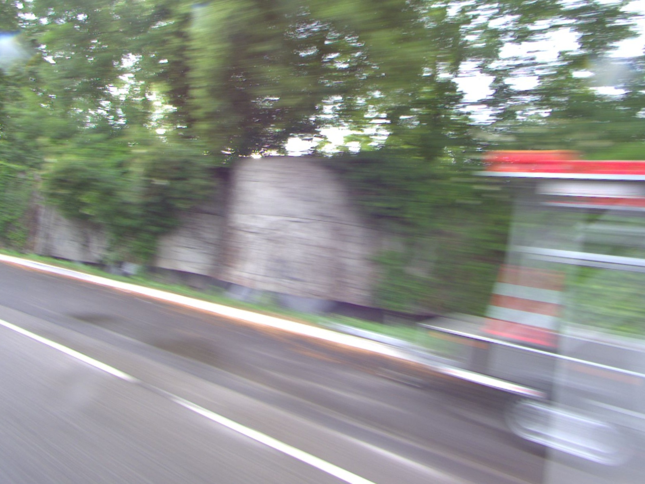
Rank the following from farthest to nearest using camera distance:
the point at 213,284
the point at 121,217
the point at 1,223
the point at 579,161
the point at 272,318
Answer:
1. the point at 1,223
2. the point at 121,217
3. the point at 213,284
4. the point at 272,318
5. the point at 579,161

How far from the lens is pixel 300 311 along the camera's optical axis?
9.09 m

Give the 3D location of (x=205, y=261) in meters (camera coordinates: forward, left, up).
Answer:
(12.42, 3.69, -0.61)

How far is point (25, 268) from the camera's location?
37.8 feet

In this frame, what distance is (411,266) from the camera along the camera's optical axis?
35.3ft

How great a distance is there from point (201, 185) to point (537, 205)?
8539 mm

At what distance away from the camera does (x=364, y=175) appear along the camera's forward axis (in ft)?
30.7

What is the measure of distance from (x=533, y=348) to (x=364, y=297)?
255 inches

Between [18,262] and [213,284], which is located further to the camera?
[18,262]

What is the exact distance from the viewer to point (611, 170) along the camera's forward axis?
3623 millimetres

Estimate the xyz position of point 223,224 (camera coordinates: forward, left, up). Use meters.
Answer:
(12.64, 3.18, 0.53)

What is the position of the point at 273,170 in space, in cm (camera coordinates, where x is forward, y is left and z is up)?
(1031, 128, 177)

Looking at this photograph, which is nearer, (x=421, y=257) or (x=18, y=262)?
(x=421, y=257)

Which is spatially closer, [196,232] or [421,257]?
[421,257]

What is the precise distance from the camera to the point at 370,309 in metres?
9.69

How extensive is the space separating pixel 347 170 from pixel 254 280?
3.57 meters

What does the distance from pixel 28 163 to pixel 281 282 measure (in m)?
18.3

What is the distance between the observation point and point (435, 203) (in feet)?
34.1

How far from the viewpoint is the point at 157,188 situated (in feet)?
40.3

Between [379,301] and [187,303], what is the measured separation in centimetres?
475

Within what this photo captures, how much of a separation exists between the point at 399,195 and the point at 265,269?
385 centimetres

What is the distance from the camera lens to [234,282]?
35.2ft

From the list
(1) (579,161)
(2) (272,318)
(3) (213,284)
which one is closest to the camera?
(1) (579,161)
